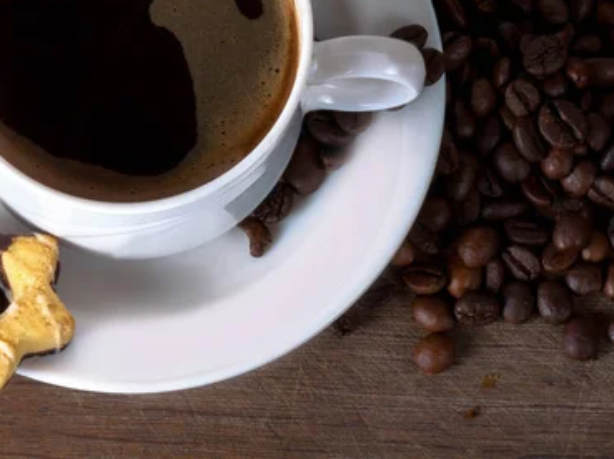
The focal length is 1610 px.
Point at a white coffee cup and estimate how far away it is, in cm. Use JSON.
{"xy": [247, 180], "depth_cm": 37.2}
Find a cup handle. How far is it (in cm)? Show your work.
Position in the image: (363, 75)
Opposite edges: (307, 83), (425, 69)
Apparent size = sqrt((425 - 307)^2 + (83 - 69)^2) = 119 px
Physical size: about 2.7 cm
Depth = focal length * physical size / apparent size = 1610 * 2.7 / 119 = 36.5 cm
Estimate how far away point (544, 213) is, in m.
0.471
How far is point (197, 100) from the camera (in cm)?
38.0
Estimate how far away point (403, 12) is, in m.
0.407
